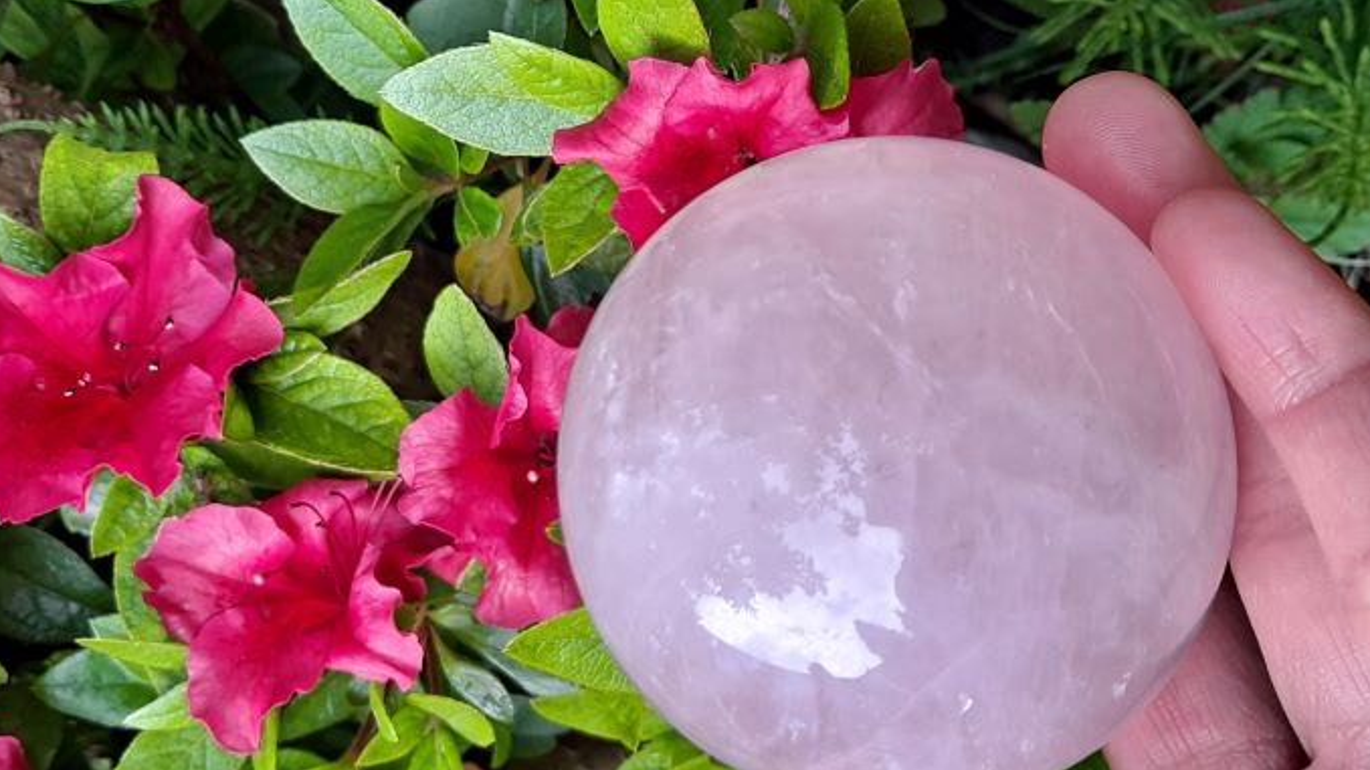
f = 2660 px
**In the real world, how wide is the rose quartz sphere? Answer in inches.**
about 2.8 inches

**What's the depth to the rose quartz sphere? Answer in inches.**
about 10.9 inches

